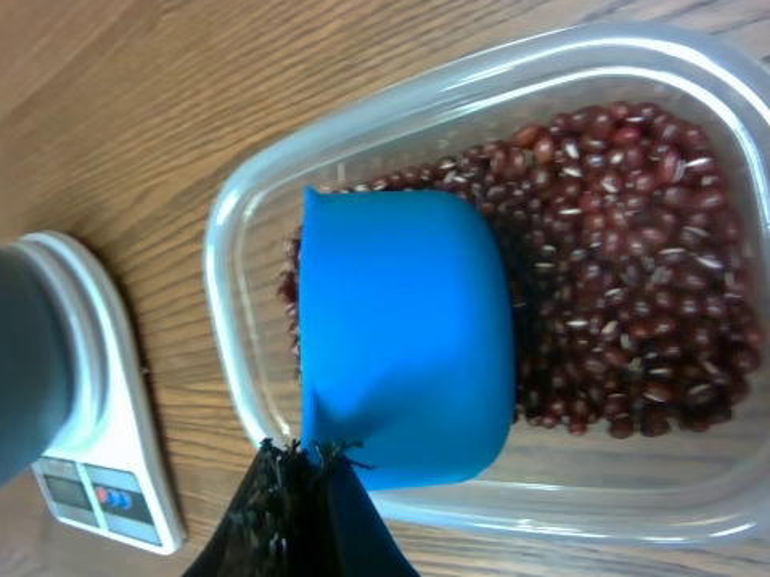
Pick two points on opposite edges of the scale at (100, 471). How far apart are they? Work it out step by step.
True size ~ 21.7 cm
Opposite edges: (40, 233), (118, 540)
Size in pixels = sqrt((118 - 40)**2 + (540 - 233)**2) = 317 px
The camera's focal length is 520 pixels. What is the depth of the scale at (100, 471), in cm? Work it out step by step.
Depth = focal length * true size / size in pixels = 520 * 21.7 / 317 = 35.6 cm
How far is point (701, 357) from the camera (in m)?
0.127
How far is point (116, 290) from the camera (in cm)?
33.6
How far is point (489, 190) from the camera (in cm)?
15.9
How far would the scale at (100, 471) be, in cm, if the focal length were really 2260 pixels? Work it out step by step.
Depth = focal length * true size / size in pixels = 2260 * 21.7 / 317 = 154.7 cm
